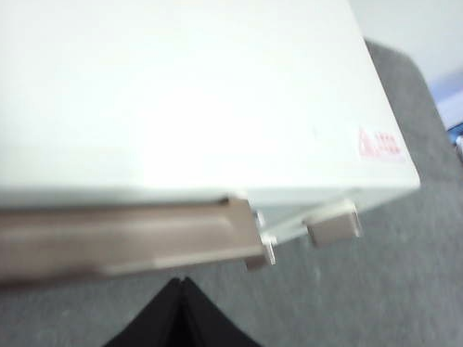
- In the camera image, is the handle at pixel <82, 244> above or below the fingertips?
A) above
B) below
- A
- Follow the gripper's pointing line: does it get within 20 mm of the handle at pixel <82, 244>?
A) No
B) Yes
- A
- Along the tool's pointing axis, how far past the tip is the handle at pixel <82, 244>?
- 23 mm
